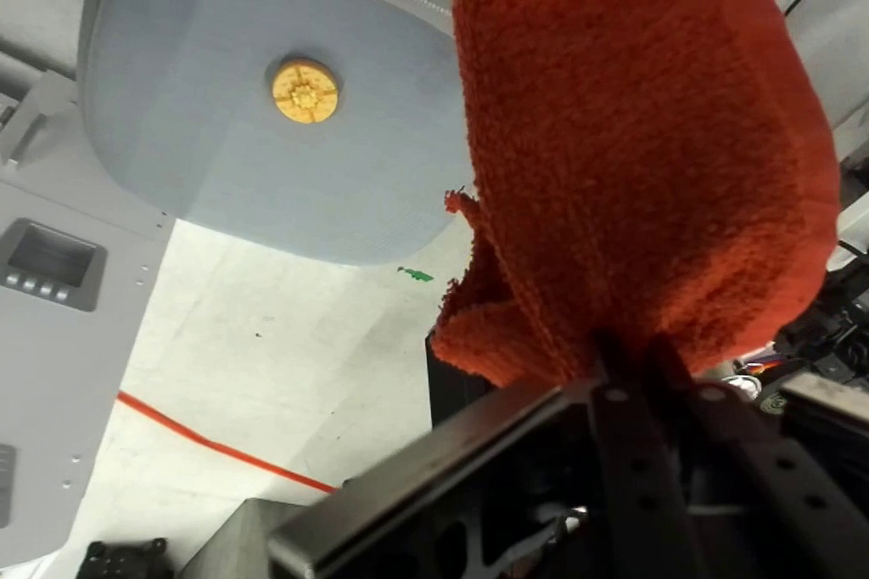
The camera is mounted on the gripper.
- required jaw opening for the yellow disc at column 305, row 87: 3 in
